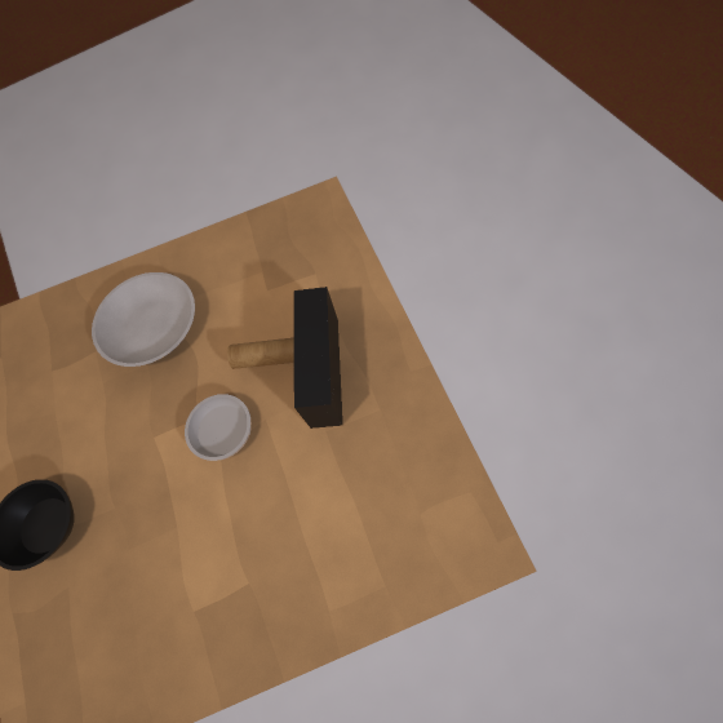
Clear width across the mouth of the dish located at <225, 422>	1.8 inches
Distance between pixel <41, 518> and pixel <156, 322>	6.9 inches
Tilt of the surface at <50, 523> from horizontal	0°
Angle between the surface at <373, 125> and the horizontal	0°
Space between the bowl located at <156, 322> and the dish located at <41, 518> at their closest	3.8 inches
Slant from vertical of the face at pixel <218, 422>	90°
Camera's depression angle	65°
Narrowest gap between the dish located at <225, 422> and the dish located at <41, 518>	3.5 inches
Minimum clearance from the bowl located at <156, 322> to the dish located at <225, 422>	2.0 inches
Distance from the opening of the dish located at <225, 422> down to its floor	0.4 inches
